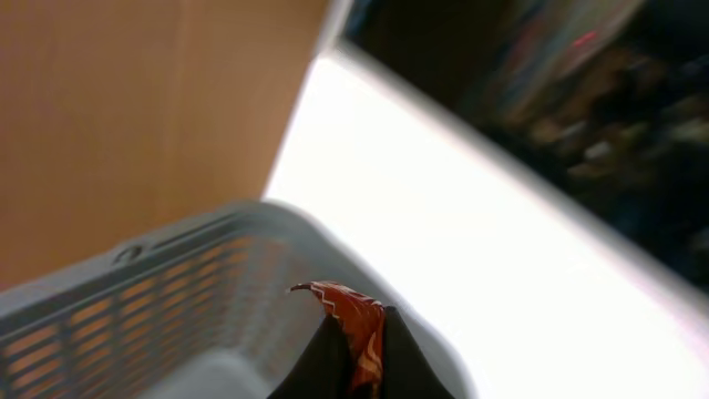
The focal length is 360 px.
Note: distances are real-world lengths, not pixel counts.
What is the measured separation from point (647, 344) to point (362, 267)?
0.332m

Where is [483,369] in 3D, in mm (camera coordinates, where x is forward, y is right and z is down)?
(523, 186, 248)

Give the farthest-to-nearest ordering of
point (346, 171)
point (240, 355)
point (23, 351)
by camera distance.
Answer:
point (346, 171)
point (240, 355)
point (23, 351)

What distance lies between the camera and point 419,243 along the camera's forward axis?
1.737 feet

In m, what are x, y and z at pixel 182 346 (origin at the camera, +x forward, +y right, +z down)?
(0.421, -0.206, 0.173)

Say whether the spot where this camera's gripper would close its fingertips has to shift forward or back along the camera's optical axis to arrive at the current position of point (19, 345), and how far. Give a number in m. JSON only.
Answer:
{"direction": "forward", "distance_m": 0.149}

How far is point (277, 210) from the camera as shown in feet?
1.258

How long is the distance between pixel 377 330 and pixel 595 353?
476 mm

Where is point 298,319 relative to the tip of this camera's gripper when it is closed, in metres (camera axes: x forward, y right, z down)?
(0.321, -0.067, 0.105)

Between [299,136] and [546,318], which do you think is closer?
[546,318]

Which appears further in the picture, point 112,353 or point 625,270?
point 625,270

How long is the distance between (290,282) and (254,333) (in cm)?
12.1

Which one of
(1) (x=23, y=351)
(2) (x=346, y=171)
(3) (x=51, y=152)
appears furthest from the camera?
(2) (x=346, y=171)

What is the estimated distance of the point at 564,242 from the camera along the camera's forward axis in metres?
0.427

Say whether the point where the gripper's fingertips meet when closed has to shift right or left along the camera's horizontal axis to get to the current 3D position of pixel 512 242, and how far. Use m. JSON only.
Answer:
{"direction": "right", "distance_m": 0.198}

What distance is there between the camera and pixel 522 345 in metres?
0.479

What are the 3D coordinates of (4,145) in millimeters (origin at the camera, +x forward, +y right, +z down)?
(329, -325, -50)

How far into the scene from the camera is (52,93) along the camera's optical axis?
0.328 meters

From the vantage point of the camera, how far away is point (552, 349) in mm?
458

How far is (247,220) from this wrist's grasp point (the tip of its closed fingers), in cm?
29.5

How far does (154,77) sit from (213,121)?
0.105 metres

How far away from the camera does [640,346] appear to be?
1.312 ft

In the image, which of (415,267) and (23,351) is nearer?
(23,351)

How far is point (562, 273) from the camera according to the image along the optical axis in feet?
1.407

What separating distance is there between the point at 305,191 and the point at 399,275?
21.6cm

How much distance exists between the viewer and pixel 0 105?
1.011 ft

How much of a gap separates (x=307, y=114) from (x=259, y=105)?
0.085 metres
